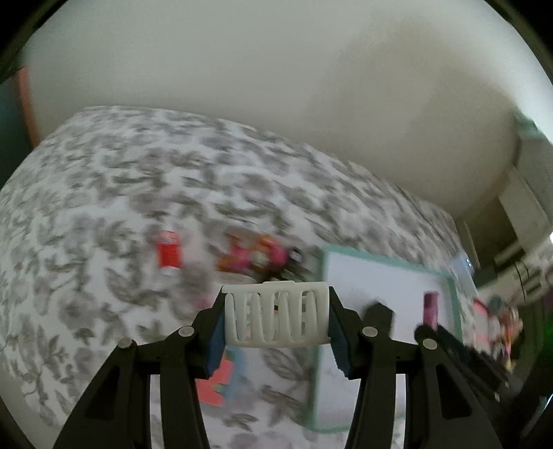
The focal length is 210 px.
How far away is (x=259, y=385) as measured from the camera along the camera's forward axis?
7.29 inches

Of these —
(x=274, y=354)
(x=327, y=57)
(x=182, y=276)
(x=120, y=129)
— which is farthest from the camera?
(x=120, y=129)

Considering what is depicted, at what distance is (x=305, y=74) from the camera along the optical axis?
1.156 feet

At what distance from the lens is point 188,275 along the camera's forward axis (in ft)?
0.764

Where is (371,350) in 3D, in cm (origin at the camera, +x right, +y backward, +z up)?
(3.5, -6.5, -4.2)

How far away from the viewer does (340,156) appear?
483 millimetres

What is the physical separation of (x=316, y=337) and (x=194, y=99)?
560 millimetres

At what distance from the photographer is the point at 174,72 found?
36.7 centimetres

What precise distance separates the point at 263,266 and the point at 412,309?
24.9 centimetres

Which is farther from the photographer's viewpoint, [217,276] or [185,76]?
[185,76]

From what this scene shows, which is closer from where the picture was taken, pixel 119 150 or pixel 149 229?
pixel 149 229

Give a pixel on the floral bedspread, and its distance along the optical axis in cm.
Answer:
(104,193), 25.9 cm

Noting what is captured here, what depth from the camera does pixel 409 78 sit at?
11.56 inches

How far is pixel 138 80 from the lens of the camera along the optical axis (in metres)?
0.375

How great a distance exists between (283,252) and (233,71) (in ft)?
1.400

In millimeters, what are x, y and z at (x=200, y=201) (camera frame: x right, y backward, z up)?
(-108, -293, 53)

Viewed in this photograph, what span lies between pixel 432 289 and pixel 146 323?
447 mm

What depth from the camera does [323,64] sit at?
32.6cm
